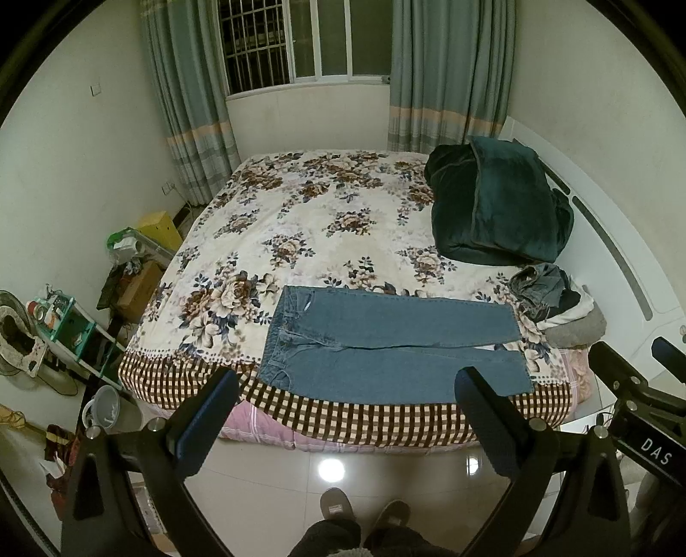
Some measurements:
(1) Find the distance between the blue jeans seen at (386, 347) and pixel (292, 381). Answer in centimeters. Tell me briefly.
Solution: Around 30.5 cm, point to point.
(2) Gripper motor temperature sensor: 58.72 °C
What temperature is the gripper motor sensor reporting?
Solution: The gripper motor sensor is reporting 58.72 °C.
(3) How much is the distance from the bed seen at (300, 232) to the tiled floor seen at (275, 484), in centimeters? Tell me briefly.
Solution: 115.7 cm or so.
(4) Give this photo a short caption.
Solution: Trousers laid flat on a floral bed
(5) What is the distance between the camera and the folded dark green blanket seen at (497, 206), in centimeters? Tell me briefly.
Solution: Roughly 90.5 cm.
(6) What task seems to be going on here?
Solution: Someone seems to be getting ready to fold clothes using a pair of grippers.
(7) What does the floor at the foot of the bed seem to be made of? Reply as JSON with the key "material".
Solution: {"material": "glossy tile"}
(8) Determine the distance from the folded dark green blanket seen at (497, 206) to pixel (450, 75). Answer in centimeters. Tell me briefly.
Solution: 123.4 cm
